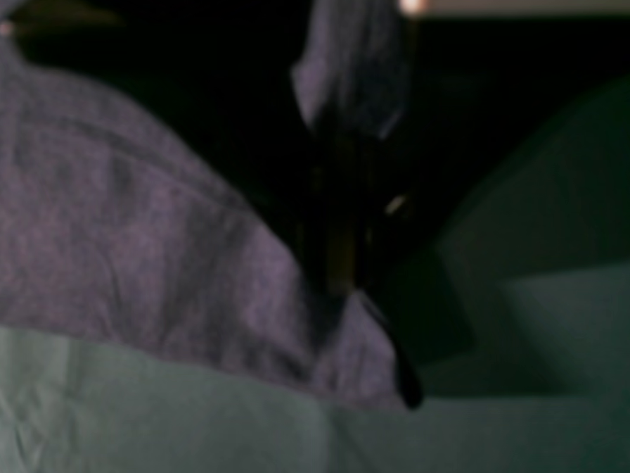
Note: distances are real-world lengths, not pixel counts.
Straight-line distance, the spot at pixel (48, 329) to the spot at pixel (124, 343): 5.2 centimetres.
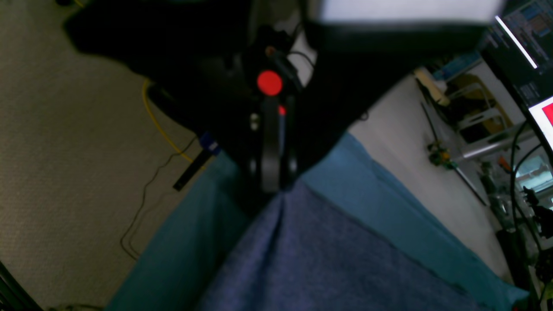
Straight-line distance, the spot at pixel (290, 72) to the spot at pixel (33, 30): 120.5 centimetres.
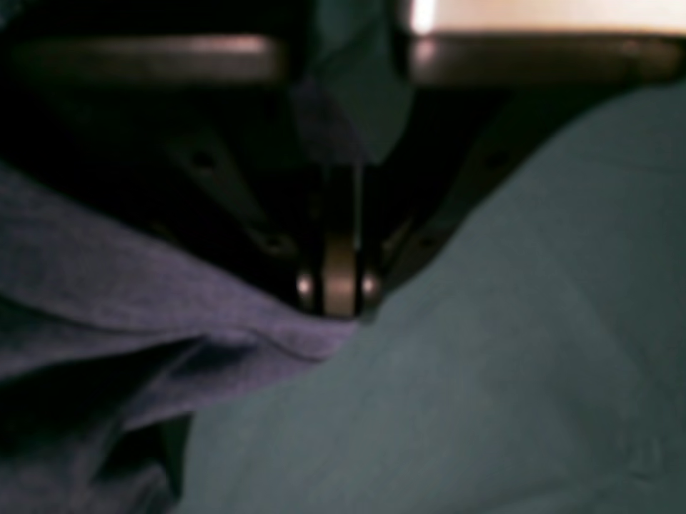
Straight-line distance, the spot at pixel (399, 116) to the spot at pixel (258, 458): 14.9 centimetres.
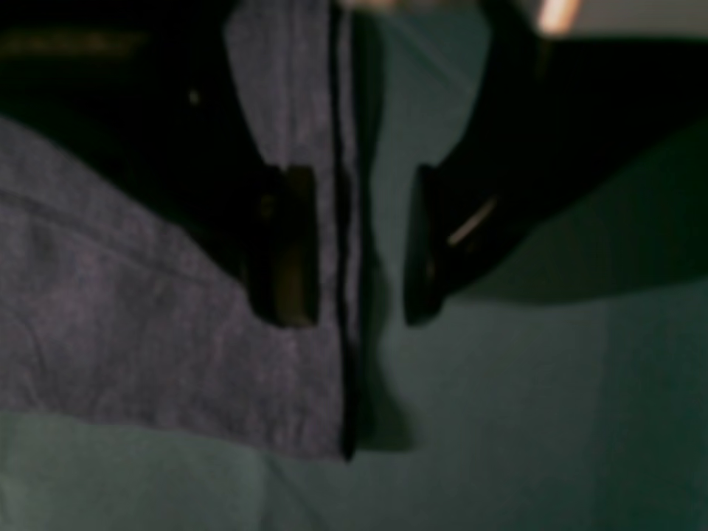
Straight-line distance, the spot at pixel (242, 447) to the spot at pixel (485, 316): 10.6 centimetres.
